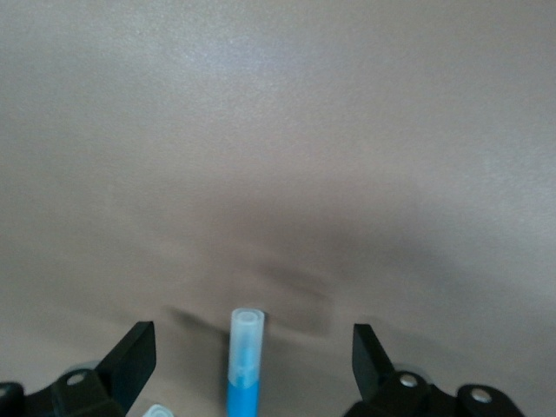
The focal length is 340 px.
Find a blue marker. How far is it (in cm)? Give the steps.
Location: (248, 321)
Edges: (229, 362), (260, 363)
Apparent size = √((260 - 229)² + (363 - 362)²) = 31 px
True size ≈ 1.5 cm
Depth = focal length · true size / apparent size = 340 · 1.5 / 31 = 16.5 cm
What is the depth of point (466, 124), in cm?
14.4
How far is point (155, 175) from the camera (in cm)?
15.5
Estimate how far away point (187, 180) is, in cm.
15.5
